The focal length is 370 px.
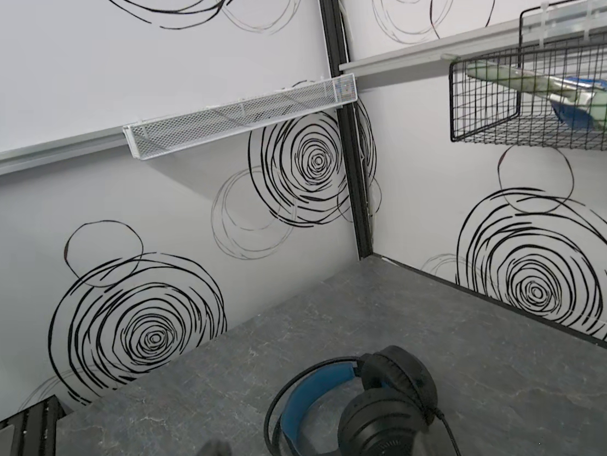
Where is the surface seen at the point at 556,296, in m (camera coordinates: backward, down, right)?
(-0.594, 0.109, 0.429)

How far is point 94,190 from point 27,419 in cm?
38.1

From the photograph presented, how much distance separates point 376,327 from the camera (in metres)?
0.66

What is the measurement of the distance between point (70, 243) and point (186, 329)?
0.27 meters

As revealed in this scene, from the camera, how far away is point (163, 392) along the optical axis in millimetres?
624

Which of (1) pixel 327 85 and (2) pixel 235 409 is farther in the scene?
(1) pixel 327 85

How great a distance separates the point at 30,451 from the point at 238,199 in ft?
1.71

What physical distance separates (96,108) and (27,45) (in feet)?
0.37

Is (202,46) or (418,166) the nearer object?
(202,46)

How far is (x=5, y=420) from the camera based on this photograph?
64.3cm

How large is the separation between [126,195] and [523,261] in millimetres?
724

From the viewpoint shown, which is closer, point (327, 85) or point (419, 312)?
point (419, 312)

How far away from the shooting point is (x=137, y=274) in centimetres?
71.9

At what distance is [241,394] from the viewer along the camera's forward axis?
0.58 metres

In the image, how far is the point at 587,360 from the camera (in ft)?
1.60

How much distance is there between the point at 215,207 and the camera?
0.78 meters

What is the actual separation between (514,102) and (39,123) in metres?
0.72

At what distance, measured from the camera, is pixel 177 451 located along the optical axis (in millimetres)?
508

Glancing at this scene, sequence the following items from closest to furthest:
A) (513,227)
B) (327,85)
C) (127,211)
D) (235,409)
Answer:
(235,409)
(513,227)
(127,211)
(327,85)

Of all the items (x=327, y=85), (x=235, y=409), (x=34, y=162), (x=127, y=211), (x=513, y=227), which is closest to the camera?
(x=235, y=409)

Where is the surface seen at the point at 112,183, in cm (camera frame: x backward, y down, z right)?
(-67.5, -7.2, -33.8)

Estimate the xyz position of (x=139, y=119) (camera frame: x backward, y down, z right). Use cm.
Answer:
(-67.4, -17.8, -28.9)

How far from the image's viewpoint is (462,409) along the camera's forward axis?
0.46 m
